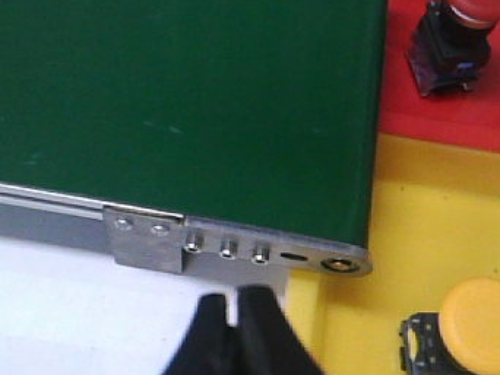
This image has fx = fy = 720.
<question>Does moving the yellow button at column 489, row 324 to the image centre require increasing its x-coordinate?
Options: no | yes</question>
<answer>no</answer>
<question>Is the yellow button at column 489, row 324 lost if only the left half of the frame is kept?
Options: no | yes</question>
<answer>yes</answer>
